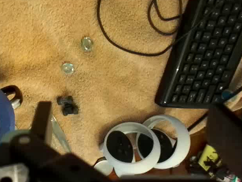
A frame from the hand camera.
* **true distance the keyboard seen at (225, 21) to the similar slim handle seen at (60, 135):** 327 millimeters.
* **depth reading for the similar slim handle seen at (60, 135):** 492 millimeters.
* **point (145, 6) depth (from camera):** 449 millimeters.
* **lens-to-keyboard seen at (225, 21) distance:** 494 millimeters.
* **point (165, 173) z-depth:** 647 millimeters.
